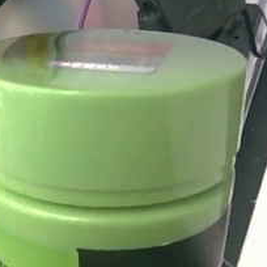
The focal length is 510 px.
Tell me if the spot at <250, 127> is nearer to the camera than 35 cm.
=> No.
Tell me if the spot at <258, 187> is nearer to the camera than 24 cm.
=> No.
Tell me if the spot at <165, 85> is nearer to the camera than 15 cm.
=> Yes.
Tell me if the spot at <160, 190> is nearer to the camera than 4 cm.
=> No.
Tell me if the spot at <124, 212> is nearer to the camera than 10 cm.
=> Yes.
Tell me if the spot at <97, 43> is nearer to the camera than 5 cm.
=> No.
